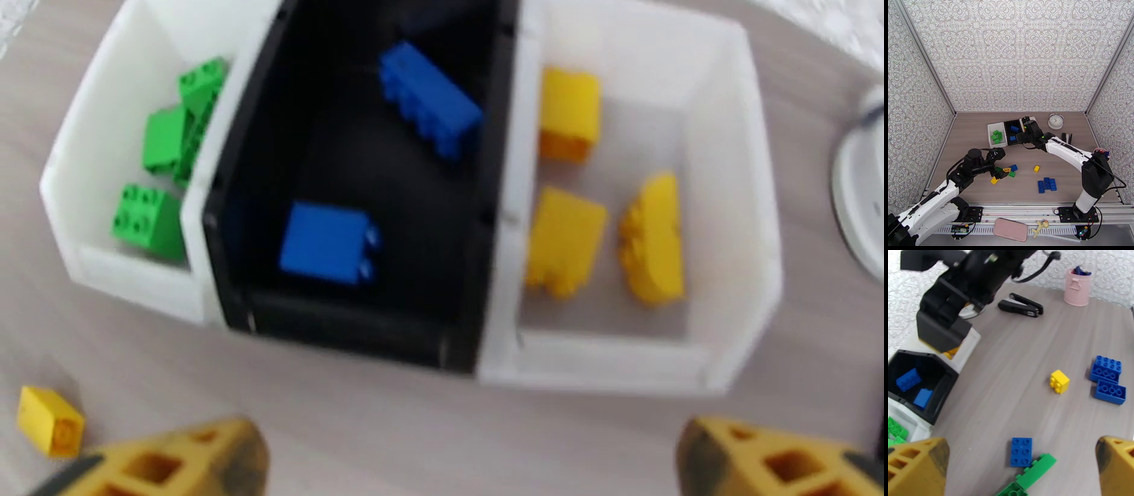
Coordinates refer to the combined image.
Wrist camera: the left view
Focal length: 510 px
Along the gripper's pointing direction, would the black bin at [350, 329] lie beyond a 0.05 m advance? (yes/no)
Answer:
yes
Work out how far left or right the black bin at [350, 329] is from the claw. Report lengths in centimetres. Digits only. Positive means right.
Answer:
-5.6
